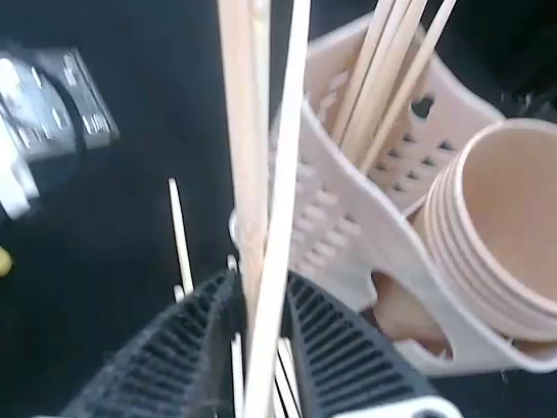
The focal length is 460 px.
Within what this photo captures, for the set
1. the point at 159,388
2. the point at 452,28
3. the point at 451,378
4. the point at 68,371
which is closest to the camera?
the point at 159,388

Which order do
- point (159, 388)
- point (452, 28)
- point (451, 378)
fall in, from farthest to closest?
point (452, 28)
point (451, 378)
point (159, 388)

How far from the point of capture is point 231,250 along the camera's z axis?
12.31 inches

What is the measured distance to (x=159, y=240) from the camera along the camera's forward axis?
0.990 feet

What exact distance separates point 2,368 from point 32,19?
239mm

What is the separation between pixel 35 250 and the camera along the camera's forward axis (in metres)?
0.28

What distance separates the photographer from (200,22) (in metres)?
0.38

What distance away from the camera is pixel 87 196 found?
0.985 feet

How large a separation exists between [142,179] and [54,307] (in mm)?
95

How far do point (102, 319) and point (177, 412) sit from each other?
21.6 centimetres

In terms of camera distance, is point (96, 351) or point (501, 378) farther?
point (501, 378)

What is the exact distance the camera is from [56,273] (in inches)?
10.97

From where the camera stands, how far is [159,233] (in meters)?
0.30

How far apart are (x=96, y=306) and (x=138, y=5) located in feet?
0.77

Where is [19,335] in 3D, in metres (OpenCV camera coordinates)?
(-0.143, 0.070, 0.262)

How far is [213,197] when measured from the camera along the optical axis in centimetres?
32.3

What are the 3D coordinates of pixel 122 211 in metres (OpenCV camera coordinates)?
(-0.101, 0.001, 0.303)

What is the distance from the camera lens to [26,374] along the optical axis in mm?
256

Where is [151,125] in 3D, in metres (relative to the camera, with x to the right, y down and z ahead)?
(-0.090, -0.059, 0.331)

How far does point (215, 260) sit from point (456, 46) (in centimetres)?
33.4

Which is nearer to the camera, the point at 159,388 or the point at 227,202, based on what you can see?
the point at 159,388

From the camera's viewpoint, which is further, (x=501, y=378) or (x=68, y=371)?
(x=501, y=378)

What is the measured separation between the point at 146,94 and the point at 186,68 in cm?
3.9
